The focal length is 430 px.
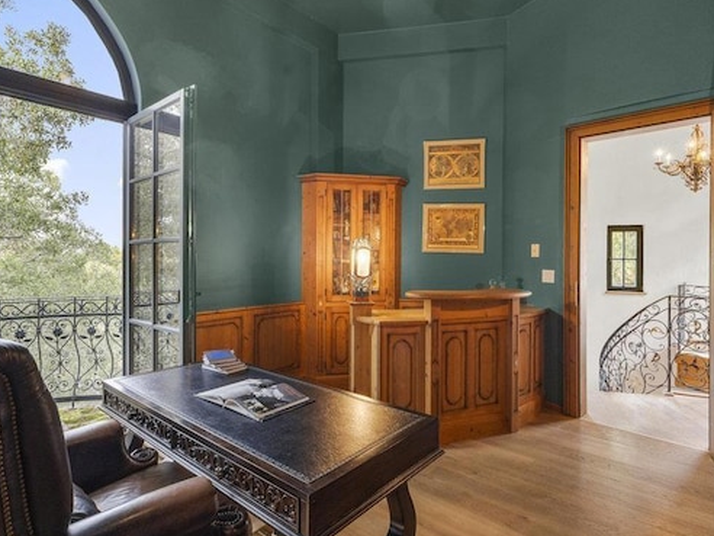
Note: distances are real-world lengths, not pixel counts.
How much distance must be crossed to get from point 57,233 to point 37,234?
0.69ft

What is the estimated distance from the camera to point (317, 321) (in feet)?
13.8

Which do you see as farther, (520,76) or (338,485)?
(520,76)

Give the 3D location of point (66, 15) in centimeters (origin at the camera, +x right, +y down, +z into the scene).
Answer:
(-206, -178, 287)

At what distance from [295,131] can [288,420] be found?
3436 mm

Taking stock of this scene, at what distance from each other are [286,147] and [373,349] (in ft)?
7.30

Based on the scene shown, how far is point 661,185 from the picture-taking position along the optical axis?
7.81 m

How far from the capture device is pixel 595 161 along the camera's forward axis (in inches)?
312

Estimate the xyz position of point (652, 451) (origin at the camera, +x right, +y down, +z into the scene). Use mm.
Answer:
(2051, 1273, 3239)

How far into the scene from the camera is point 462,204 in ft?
14.7

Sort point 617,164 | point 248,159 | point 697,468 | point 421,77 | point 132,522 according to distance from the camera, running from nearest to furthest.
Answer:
1. point 132,522
2. point 697,468
3. point 248,159
4. point 421,77
5. point 617,164

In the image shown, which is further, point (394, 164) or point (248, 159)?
point (394, 164)

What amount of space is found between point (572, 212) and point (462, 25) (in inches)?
86.0

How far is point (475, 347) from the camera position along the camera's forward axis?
3320 millimetres

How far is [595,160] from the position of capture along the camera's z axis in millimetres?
7919

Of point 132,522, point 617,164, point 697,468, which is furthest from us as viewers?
point 617,164

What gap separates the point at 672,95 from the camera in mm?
3309

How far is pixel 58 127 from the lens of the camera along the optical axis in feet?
15.7

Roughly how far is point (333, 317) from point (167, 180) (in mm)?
2127

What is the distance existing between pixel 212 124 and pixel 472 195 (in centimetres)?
258

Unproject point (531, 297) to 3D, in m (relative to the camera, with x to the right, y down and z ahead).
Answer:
(1.61, 0.26, 4.17)

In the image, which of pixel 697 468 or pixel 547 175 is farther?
pixel 547 175

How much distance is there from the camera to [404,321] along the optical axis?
3.11m
